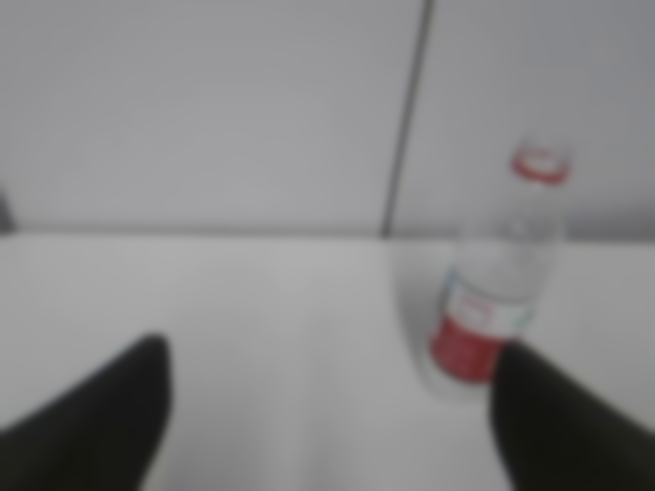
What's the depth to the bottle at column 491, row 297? Around 30.1 centimeters.
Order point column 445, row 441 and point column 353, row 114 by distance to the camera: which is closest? Point column 445, row 441.
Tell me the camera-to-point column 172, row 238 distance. Around 51.7 centimeters.
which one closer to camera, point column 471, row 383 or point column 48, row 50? Point column 471, row 383.
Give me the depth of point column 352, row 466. Around 33.1 centimeters.
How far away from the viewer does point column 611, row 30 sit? Around 47.9 centimeters.
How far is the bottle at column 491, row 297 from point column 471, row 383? Around 8.7 centimeters.
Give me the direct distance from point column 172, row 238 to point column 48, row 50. Around 20.2 centimeters.
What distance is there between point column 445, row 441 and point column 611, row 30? Around 40.5 centimeters.
